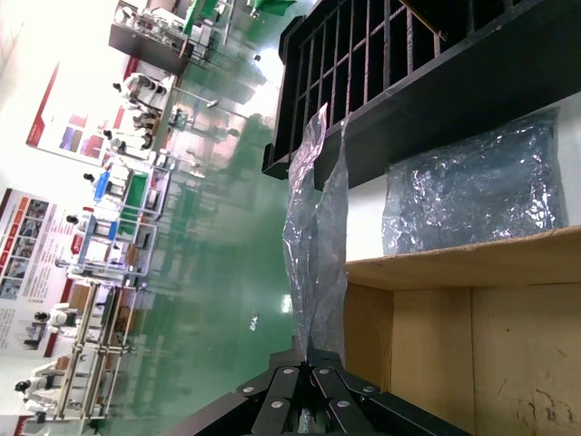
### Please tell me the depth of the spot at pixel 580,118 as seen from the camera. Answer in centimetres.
The depth is 36.6 centimetres.

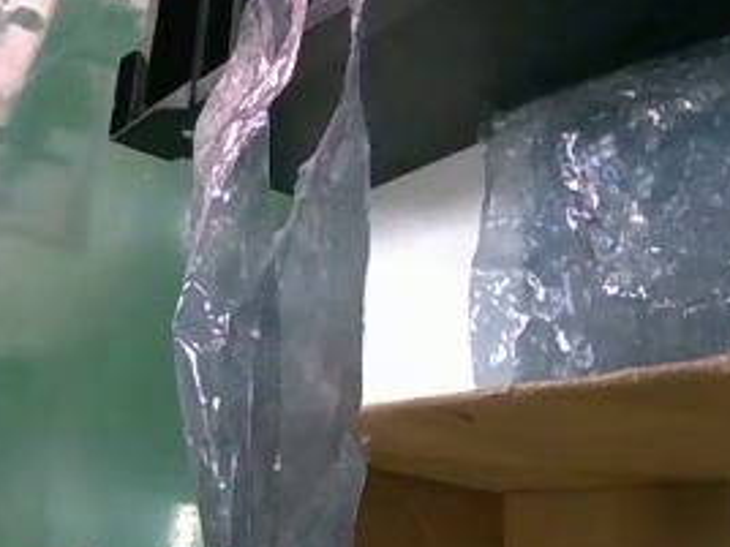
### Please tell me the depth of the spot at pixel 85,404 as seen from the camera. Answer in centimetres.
The depth is 286.1 centimetres.

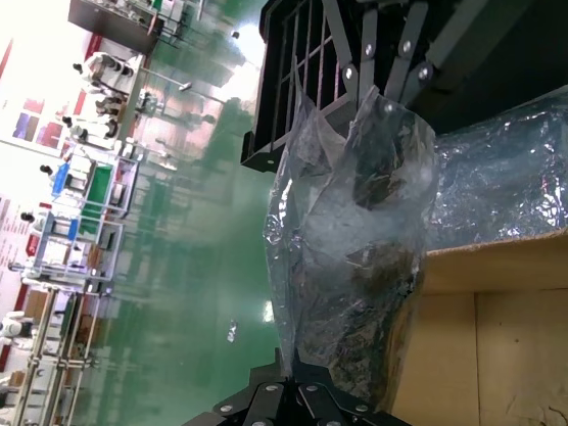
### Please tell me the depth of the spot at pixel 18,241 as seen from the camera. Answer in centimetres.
The depth is 659.8 centimetres.

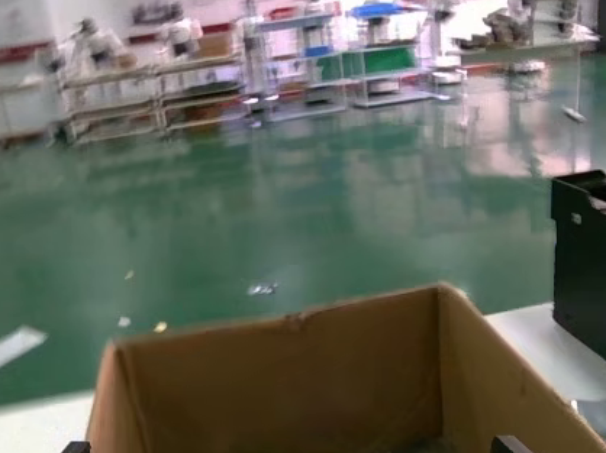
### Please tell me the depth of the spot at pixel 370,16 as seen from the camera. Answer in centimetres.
The depth is 584.3 centimetres.

